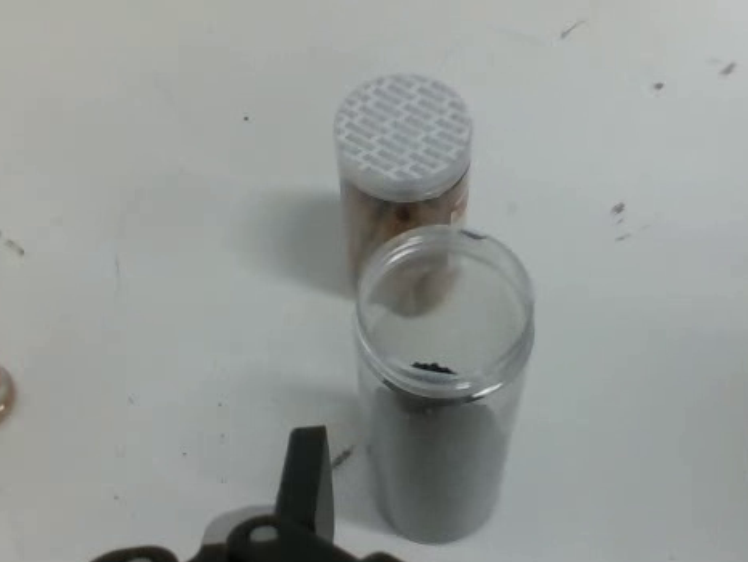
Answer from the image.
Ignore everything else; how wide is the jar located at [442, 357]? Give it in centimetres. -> approximately 5.9 cm
